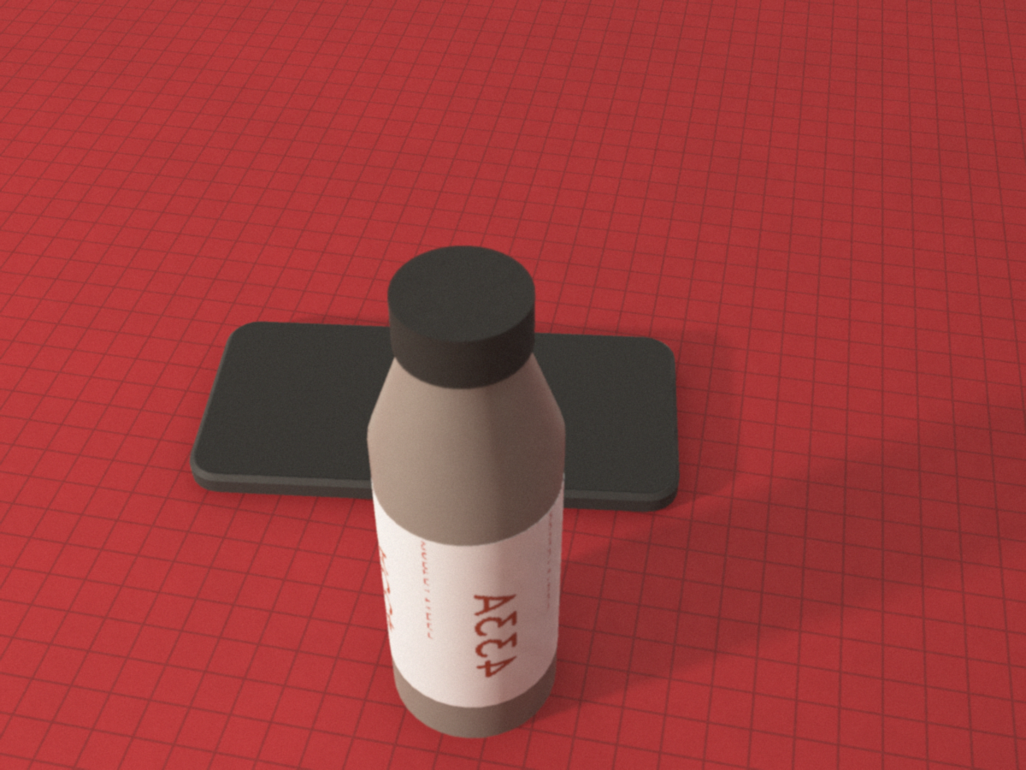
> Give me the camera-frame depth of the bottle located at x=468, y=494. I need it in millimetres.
Approx. 277 millimeters
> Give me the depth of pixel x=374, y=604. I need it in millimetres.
Approx. 374 millimeters
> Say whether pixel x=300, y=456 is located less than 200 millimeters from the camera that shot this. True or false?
False
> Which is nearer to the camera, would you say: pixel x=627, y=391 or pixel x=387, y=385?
Pixel x=387, y=385
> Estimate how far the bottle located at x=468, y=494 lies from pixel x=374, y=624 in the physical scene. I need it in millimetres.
Approx. 106 millimeters
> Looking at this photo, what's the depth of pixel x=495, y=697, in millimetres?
Approx. 331 millimeters
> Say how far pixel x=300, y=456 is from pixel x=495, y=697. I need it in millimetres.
Approx. 110 millimeters
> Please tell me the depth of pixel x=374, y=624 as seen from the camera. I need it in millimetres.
Approx. 369 millimeters
